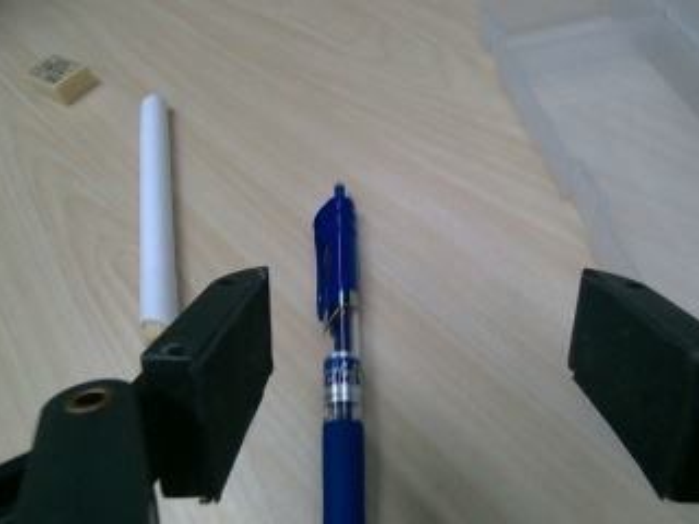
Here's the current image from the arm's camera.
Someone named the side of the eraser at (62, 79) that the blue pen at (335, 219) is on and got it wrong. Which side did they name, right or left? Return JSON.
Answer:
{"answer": "left"}
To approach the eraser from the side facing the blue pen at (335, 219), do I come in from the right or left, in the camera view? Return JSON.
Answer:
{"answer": "right"}
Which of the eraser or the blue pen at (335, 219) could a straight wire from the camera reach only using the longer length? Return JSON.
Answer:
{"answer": "the eraser"}
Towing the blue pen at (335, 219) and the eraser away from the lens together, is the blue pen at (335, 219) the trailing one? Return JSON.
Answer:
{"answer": "yes"}
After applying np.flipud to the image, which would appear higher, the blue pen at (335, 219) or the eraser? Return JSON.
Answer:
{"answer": "the blue pen"}
